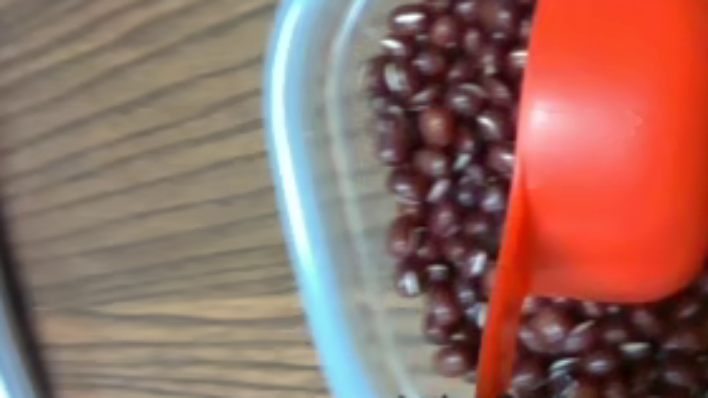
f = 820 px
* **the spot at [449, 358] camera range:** 0.156 m.
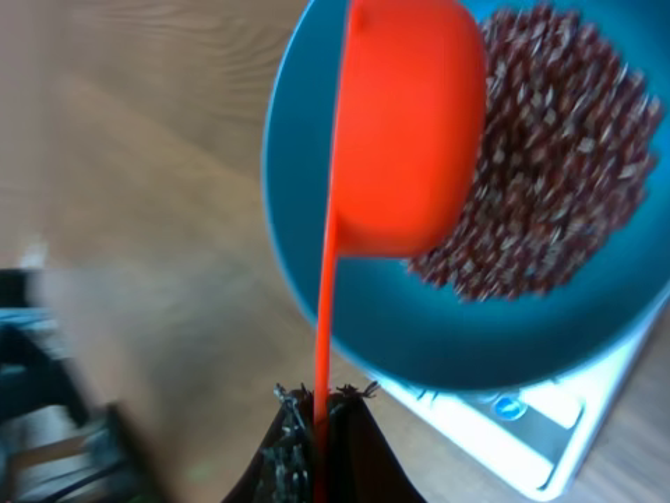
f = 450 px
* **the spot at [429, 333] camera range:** 0.191 m.
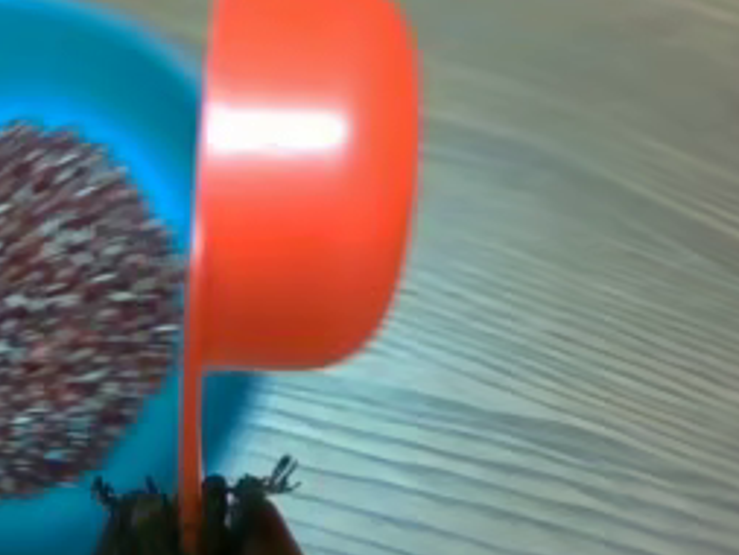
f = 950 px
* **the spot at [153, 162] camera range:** 0.301 m.
